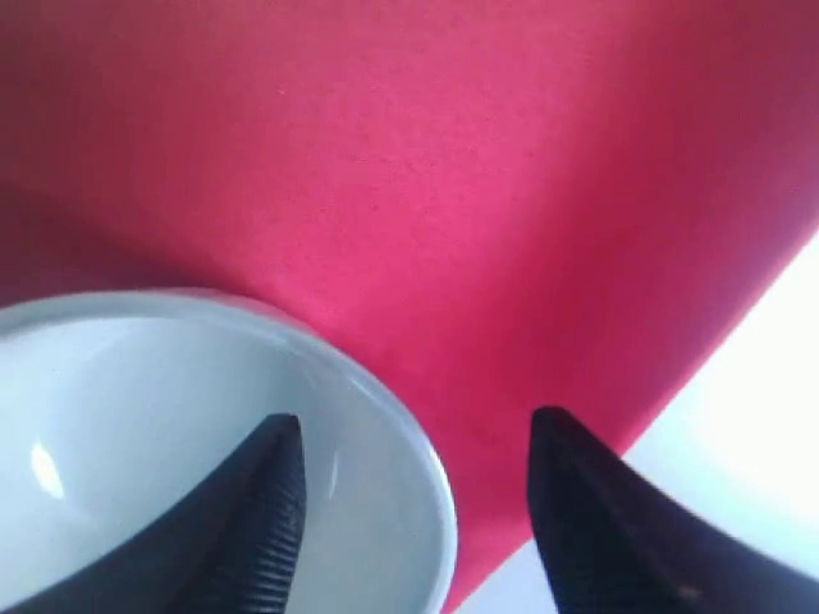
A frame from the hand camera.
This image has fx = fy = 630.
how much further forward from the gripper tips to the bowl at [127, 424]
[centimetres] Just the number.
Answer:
4.7
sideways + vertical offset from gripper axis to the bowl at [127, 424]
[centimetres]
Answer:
7.6 left; 2.2 down
